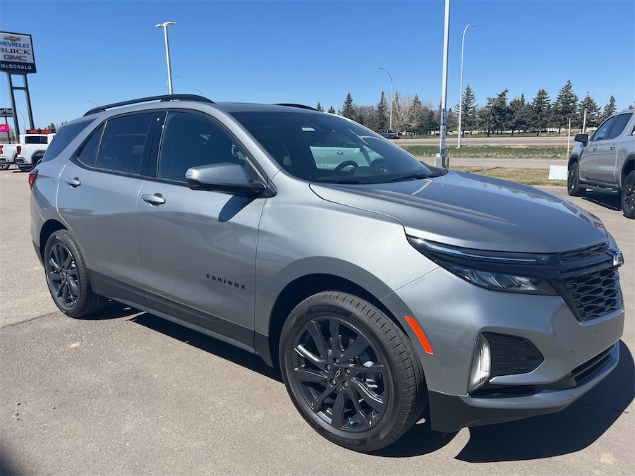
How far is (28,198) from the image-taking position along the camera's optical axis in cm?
1362

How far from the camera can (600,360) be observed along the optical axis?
98.3 inches

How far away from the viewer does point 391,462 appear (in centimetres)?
252

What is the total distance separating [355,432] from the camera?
2549 millimetres

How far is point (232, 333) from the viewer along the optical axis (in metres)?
3.07

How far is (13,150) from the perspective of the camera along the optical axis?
25.0 metres

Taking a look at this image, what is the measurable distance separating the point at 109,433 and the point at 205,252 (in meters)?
1.15

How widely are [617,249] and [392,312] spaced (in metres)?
1.44

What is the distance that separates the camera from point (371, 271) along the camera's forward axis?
2.31 m

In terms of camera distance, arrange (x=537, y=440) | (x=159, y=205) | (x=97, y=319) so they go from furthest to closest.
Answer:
(x=97, y=319)
(x=159, y=205)
(x=537, y=440)

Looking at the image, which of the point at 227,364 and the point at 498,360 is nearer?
the point at 498,360

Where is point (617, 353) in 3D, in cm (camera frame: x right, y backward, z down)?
(162, -269, 63)

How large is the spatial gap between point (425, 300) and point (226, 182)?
128cm

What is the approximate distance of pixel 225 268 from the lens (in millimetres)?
2959

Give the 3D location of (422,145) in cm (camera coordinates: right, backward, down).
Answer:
(951, -4475, -833)

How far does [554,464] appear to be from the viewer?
97.3 inches

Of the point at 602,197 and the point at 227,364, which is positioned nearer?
the point at 227,364

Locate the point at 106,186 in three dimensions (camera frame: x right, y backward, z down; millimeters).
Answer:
(-1623, -3812, -396)

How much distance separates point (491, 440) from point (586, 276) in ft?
3.37

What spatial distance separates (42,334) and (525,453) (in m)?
3.73

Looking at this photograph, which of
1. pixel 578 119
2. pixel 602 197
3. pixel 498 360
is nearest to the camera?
pixel 498 360

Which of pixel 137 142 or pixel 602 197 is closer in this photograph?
pixel 137 142

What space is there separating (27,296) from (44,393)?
7.50ft
